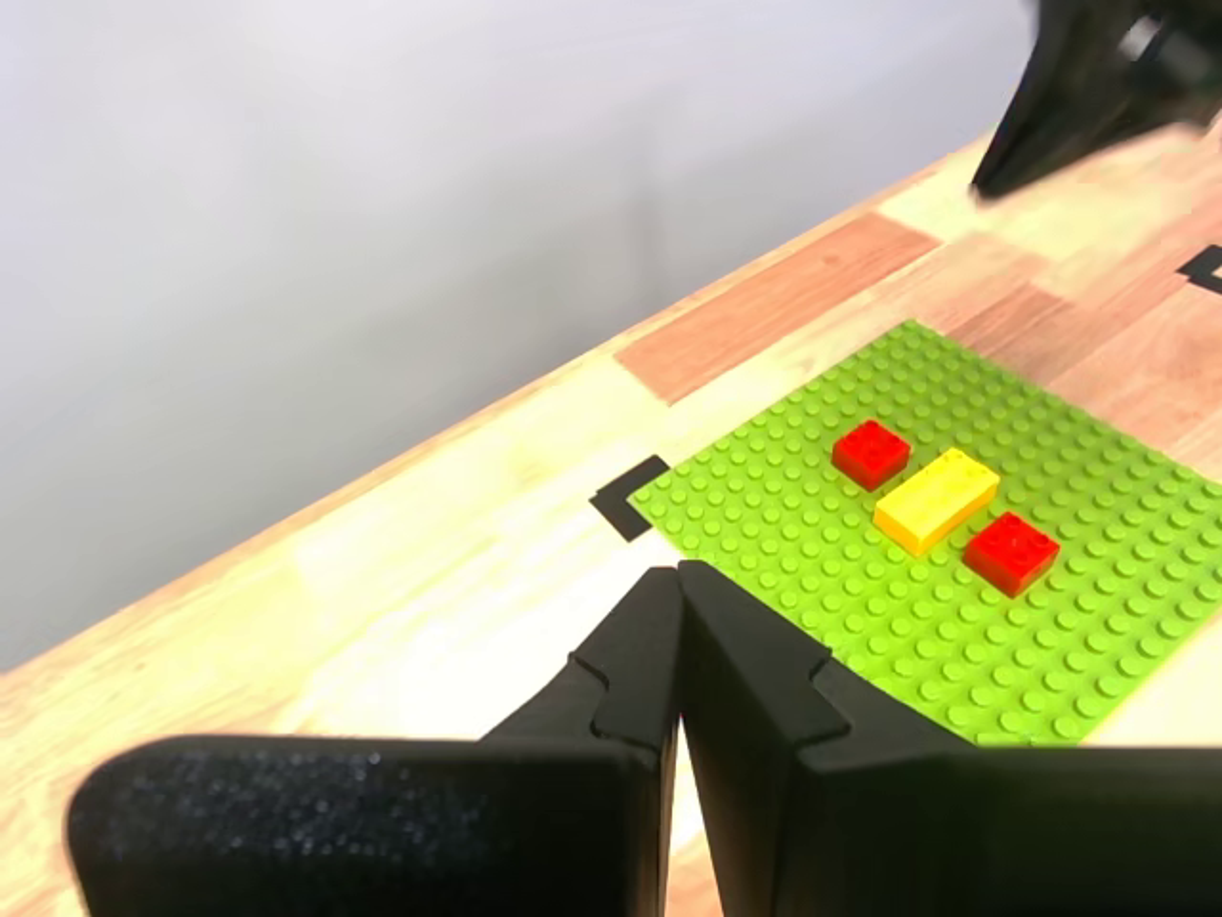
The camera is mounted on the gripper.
How long does the yellow brick measure from end to end? Answer in cm. Roughly is fine. Write numbers in words. Seven centimetres
How far from the camera would you say the yellow brick is? Answer in cm. Roughly is fine. Write numbers in words. Forty-one centimetres
depth from camera for the plate
Answer in cm. Roughly is fine. Write numbers in words. Thirty-seven centimetres
Looking at the picture, what's the actual width of the yellow brick? Answer in cm. Roughly is fine. Write numbers in words. Four centimetres
